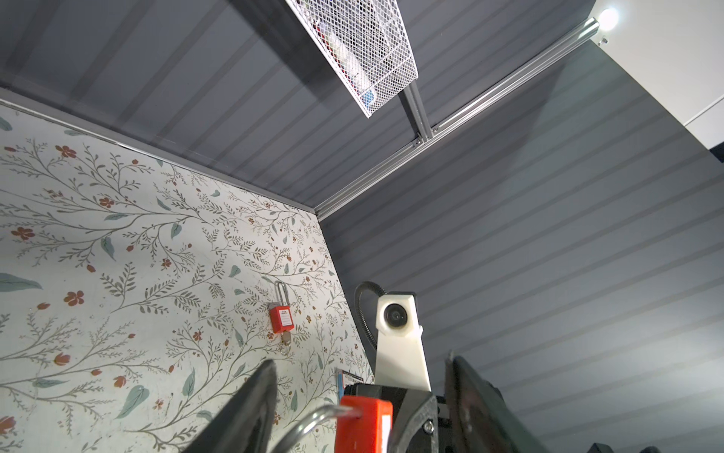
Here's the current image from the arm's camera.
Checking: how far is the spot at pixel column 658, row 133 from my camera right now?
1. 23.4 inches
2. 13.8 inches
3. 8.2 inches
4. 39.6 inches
1
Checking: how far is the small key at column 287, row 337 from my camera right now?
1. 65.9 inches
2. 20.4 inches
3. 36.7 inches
2
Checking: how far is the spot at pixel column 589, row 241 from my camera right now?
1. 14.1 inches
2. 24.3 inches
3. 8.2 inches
2
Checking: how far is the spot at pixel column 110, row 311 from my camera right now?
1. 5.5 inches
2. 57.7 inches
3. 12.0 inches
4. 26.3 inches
3
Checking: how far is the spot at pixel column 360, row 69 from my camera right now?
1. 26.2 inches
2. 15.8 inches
2
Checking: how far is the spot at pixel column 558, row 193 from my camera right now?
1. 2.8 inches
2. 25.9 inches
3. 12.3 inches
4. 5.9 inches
2
